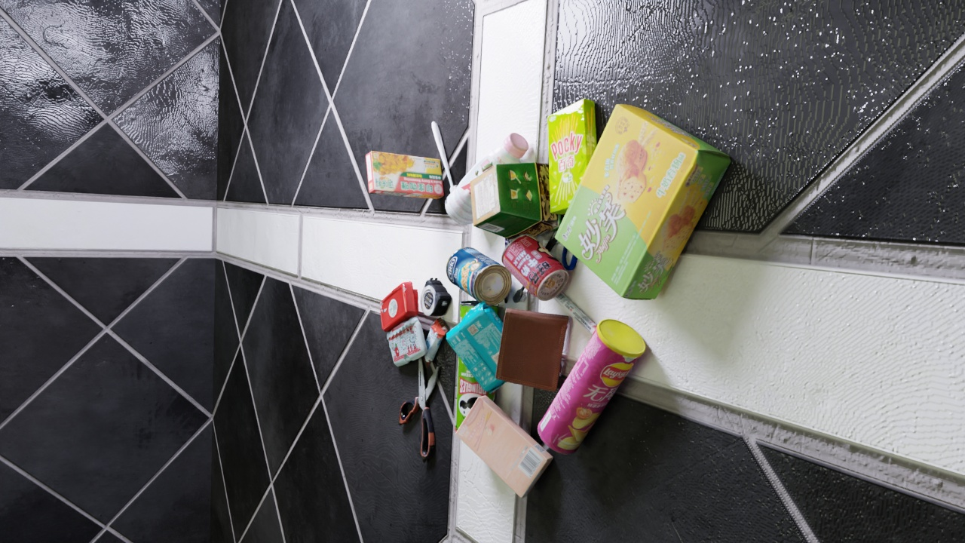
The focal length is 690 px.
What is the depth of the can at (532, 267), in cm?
107.1
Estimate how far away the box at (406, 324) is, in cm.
145.8
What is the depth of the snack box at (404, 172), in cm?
134.4
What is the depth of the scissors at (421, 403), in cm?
144.0
